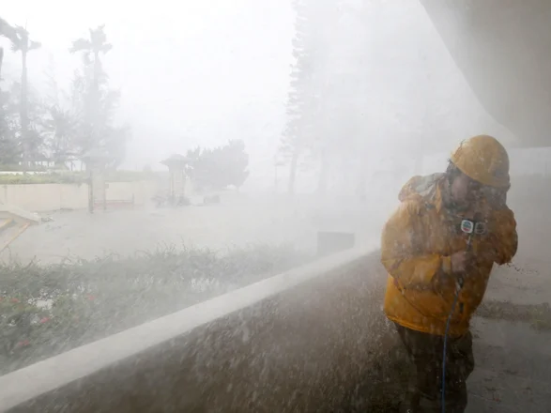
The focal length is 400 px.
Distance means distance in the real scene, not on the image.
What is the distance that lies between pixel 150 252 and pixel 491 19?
6.24 m

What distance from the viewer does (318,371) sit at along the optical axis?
248 centimetres

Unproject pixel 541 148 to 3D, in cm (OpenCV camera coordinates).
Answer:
(1400, -305, 2135)

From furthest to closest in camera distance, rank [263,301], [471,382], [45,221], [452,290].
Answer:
[45,221] → [471,382] → [263,301] → [452,290]

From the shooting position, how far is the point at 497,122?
14268 millimetres

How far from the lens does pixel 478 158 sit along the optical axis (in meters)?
1.64

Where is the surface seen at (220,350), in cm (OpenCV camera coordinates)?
(-25, 66, 185)

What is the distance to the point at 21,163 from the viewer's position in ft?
15.8

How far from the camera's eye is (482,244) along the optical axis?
5.61ft

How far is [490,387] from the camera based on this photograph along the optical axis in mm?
2866

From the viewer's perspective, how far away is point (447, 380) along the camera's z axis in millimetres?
1921

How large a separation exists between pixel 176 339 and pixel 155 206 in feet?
37.6

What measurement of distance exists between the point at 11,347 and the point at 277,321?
7.70ft

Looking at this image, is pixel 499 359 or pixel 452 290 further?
pixel 499 359

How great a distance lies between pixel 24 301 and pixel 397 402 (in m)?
3.58

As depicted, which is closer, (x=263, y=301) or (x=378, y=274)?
(x=263, y=301)

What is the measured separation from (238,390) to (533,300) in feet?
13.4

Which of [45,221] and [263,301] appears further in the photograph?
[45,221]

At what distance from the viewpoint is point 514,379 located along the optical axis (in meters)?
2.99

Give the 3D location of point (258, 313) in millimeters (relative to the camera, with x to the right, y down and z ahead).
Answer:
(-90, 570, 2136)

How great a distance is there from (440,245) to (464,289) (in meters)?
0.23

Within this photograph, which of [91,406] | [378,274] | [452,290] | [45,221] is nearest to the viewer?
[91,406]

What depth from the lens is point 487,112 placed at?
1201cm
